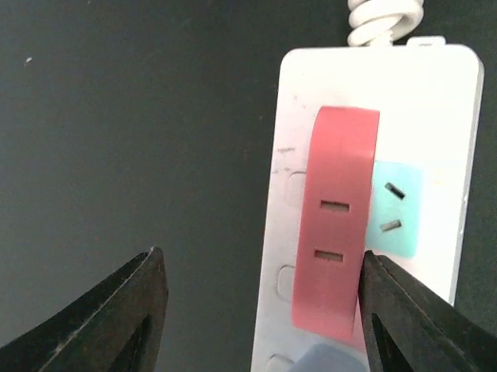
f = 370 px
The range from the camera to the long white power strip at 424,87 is 0.133 m.
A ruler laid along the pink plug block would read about 0.062 m.
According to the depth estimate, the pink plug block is 0.100 m from the camera.
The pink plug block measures 0.017 m across.
